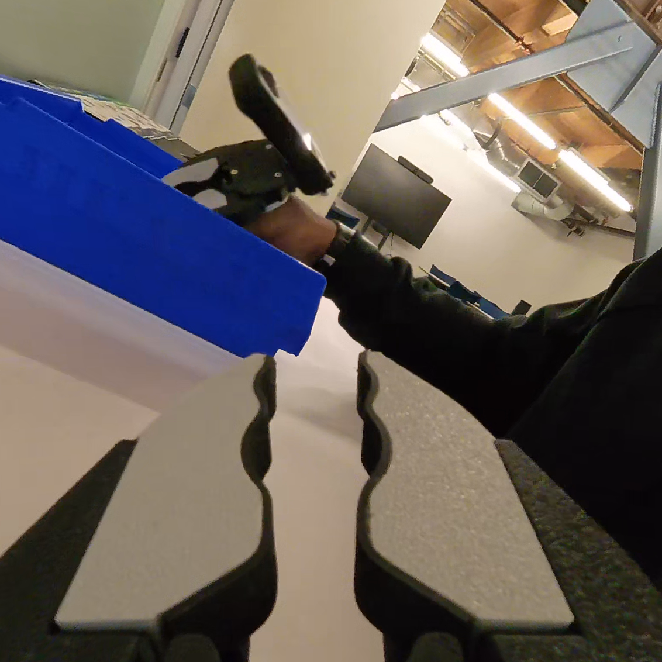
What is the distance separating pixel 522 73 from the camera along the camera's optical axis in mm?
3295

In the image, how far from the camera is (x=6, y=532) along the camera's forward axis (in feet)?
0.519

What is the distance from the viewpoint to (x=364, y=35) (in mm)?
2699

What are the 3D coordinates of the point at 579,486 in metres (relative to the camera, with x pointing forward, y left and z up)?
(0.295, -0.159, -0.104)

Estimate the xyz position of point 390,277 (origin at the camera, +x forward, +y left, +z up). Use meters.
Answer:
(0.496, -0.059, 0.047)

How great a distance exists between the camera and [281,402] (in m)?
0.387

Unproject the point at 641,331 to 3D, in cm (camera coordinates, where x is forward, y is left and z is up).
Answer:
(35.2, -22.4, -0.6)

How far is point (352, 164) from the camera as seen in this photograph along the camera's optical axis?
112.68 inches

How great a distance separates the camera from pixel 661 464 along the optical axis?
0.868 feet

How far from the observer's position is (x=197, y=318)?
40.6 centimetres

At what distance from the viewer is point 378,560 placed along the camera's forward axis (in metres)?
0.067

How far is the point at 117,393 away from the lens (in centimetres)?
27.3
